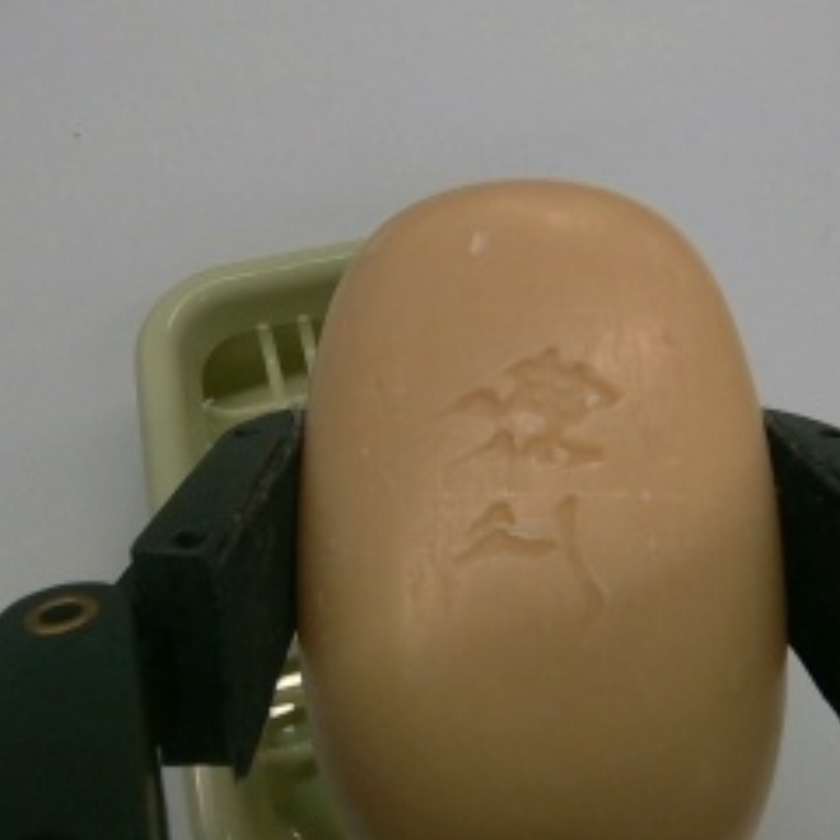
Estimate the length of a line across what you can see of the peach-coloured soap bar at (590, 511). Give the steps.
Actual size ≈ 5.2 cm
Opposite edges: (302, 511), (775, 511)
Size in the image = 775 - 302 = 473 px
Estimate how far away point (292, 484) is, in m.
0.09
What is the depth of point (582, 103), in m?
0.23
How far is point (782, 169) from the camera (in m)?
0.22
